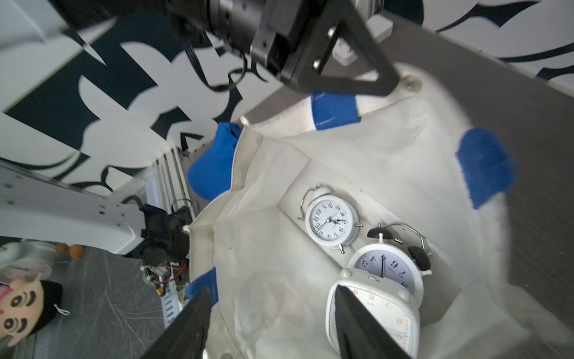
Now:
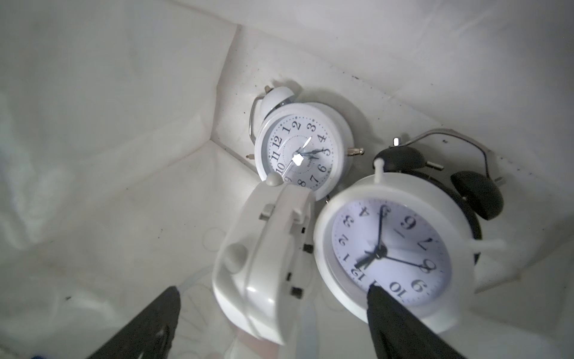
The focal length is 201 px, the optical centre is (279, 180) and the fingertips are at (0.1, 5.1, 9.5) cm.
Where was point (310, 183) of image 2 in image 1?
[333, 236]
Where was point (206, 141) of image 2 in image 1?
[274, 206]
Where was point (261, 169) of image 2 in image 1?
[308, 225]
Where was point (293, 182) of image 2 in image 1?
[324, 234]
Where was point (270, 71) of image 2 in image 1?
[319, 179]
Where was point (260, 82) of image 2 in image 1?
[312, 182]
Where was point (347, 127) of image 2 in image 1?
[355, 212]
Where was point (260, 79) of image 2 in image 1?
[313, 181]
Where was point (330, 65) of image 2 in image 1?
[348, 182]
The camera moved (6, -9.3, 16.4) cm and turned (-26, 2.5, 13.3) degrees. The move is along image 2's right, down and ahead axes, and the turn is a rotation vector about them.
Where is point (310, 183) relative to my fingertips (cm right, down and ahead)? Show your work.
In image 1: (333, 236)
Lens distortion: small, but non-square pixels can throw off triangulation
Depth by eye ≈ 17.9 cm
Right of the camera = (x - centre x) * depth / focal length = (310 - 279) * 17.9 / 201 = 2.8 cm
Down from the camera = (y - centre y) * depth / focal length = (183 - 180) * 17.9 / 201 = 0.3 cm
From the fingertips = (right, down, depth) - fingertips = (2.8, 0.3, 17.9) - (0.1, 5.1, 9.5) = (2.7, -4.8, 8.4) cm
Between the fingers? no
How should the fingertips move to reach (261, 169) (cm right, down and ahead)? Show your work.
In image 1: (308, 225)
Lens distortion: small, but non-square pixels can throw off triangulation
Depth by eye ≈ 19.5 cm
Right of the camera = (x - centre x) * depth / focal length = (261 - 279) * 19.5 / 201 = -1.7 cm
Down from the camera = (y - centre y) * depth / focal length = (169 - 180) * 19.5 / 201 = -1.1 cm
From the fingertips = (right, down, depth) - fingertips = (-1.7, -1.1, 19.5) - (0.1, 5.1, 9.5) = (-1.8, -6.2, 10.0) cm
Between the fingers? no
